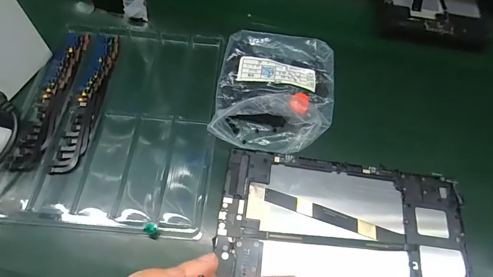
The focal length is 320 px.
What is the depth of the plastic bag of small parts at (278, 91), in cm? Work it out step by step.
Edge pixels: (215, 92), (333, 91)
Physical span ≈ 14.4 cm
Span in pixels = √((333 - 215)² + (92 - 91)²) = 118 px
Depth = focal length · physical span / span in pixels = 320 · 14.4 / 118 = 39.1 cm
